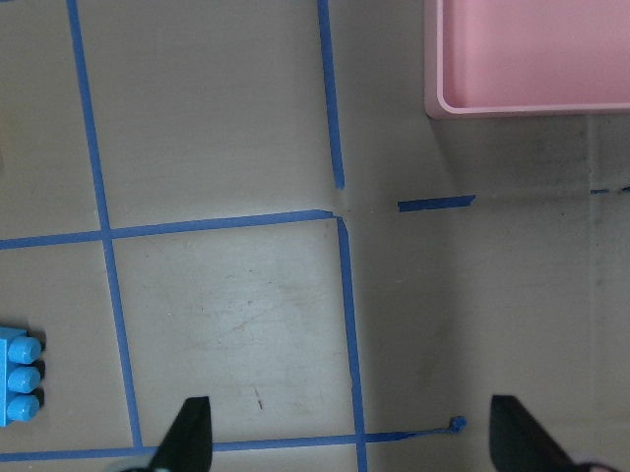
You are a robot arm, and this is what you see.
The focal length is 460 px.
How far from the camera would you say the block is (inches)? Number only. 18.1
